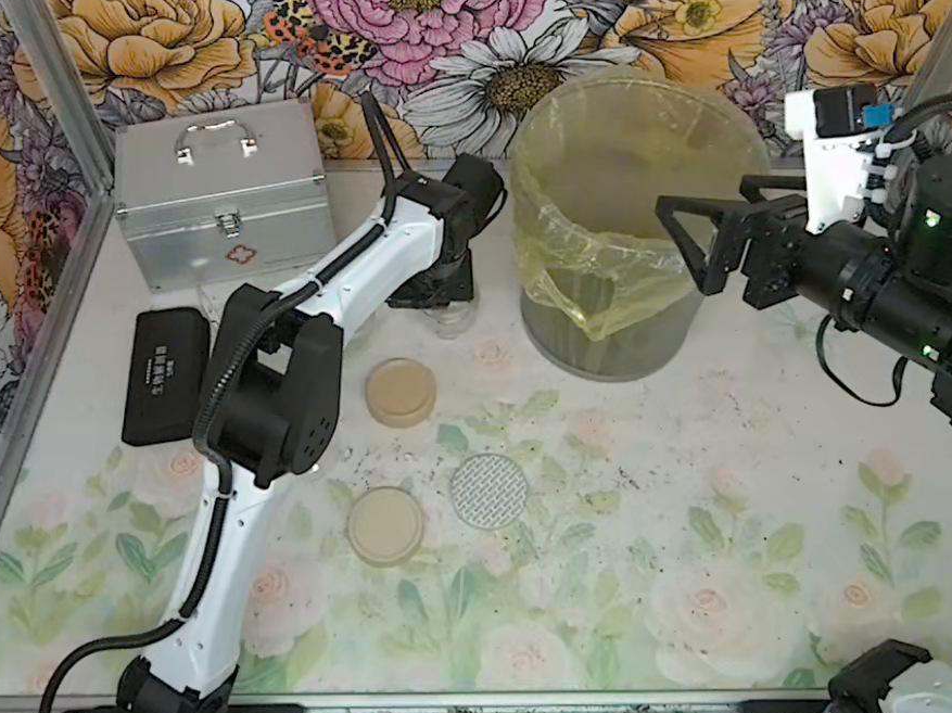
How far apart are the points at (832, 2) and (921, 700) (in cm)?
80.7
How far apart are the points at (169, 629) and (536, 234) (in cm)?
46.0
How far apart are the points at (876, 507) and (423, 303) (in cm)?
54.5
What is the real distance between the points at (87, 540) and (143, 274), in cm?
33.1
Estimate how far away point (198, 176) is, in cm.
101.8
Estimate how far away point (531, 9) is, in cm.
107.0
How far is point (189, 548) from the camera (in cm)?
63.8
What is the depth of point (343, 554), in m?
0.870
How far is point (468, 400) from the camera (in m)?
0.988
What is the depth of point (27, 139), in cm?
107.3
